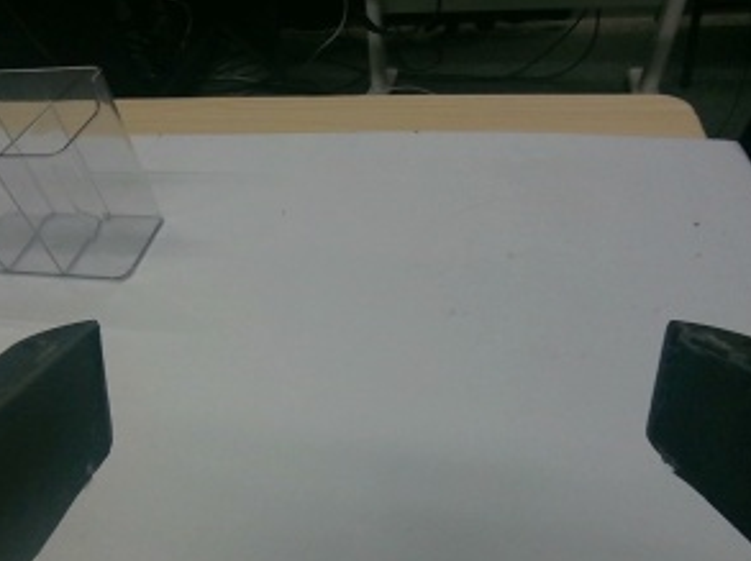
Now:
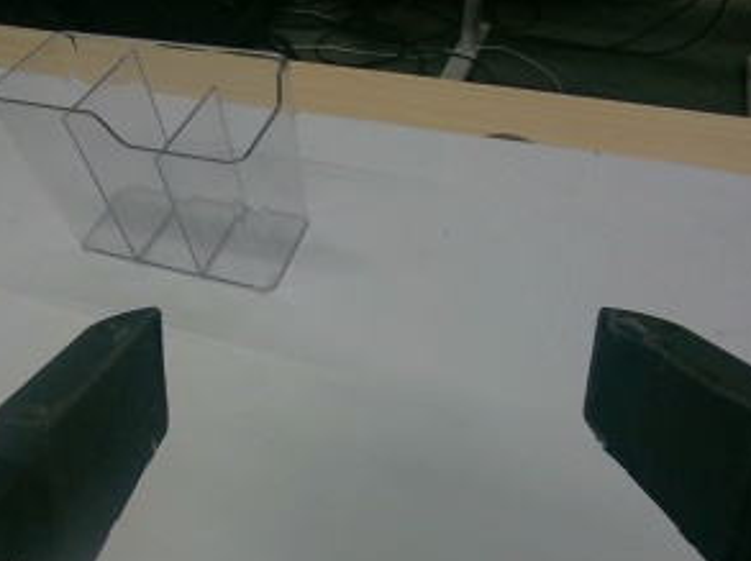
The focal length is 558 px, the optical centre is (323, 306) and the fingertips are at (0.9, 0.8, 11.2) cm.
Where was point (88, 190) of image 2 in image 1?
out of view
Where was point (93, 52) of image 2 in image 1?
out of view
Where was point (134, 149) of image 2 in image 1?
out of view
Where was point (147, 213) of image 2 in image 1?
[16, 233]
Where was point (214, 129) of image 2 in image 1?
[48, 134]
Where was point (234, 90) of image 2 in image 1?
[68, 102]
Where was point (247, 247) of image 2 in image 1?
[105, 247]
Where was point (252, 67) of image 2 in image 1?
[82, 79]
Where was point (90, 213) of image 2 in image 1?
out of view
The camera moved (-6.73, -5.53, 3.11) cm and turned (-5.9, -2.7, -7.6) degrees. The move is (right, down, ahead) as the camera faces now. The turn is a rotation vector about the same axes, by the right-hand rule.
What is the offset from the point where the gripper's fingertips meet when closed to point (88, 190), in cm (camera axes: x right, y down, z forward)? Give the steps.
Same point in image 1: out of view, so can't triangulate
Estimated depth: about 27.9 cm
Right of the camera = (x - centre x) * depth / focal length = (88 - 323) * 27.9 / 558 = -11.8 cm
Down from the camera = (y - centre y) * depth / focal length = (190 - 306) * 27.9 / 558 = -5.8 cm
Offset = (right, down, depth) - fingertips = (-11.8, -5.8, 27.9) - (0.9, 0.8, 11.2) = (-12.7, -6.6, 16.7) cm
Is that point where the fingertips would close? no
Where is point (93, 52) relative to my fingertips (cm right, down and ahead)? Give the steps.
Same point in image 1: out of view, so can't triangulate
Estimated depth: about 27.5 cm
Right of the camera = (x - centre x) * depth / focal length = (93 - 323) * 27.5 / 558 = -11.3 cm
Down from the camera = (y - centre y) * depth / focal length = (52 - 306) * 27.5 / 558 = -12.5 cm
Offset = (right, down, depth) - fingertips = (-11.3, -12.5, 27.5) - (0.9, 0.8, 11.2) = (-12.2, -13.3, 16.3) cm
Is that point where the fingertips would close? no
